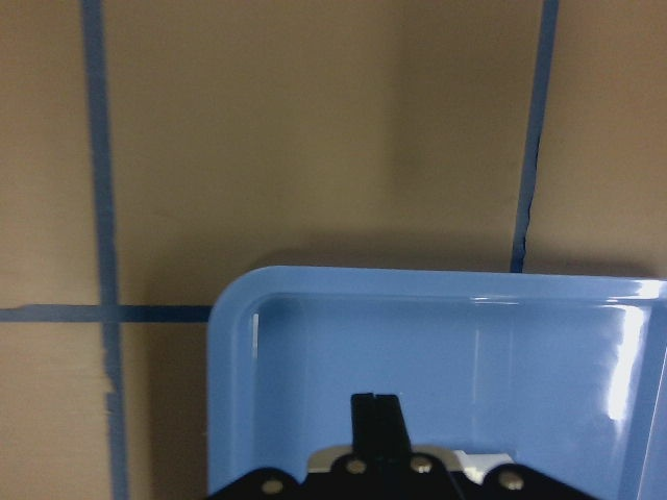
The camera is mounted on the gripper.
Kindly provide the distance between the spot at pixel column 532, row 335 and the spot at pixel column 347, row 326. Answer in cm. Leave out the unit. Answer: 13.0
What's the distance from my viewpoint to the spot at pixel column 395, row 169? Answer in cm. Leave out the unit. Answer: 29.7
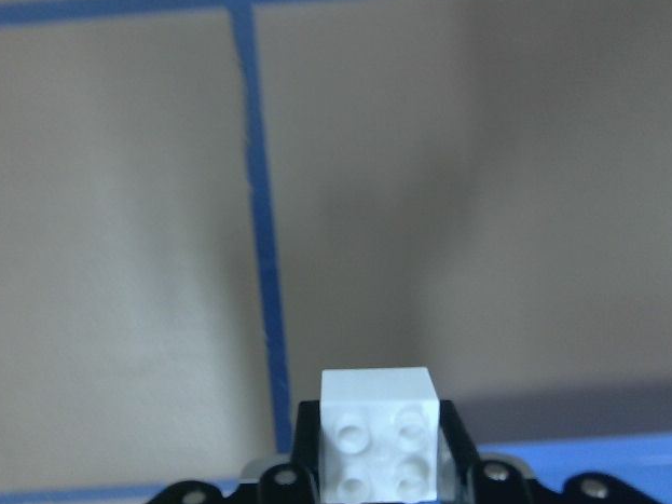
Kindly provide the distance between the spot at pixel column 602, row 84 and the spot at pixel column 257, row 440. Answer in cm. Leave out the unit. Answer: 23.4
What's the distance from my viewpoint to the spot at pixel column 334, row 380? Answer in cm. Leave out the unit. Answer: 14.8
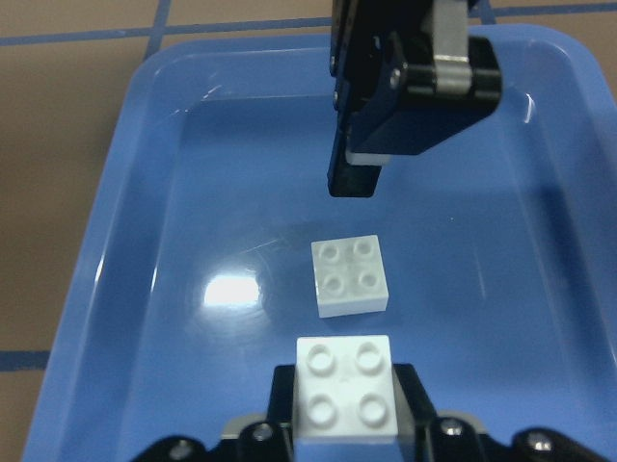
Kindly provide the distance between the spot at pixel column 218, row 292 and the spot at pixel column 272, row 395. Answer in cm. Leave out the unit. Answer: 9.8
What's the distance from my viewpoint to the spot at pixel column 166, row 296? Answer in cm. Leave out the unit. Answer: 22.6
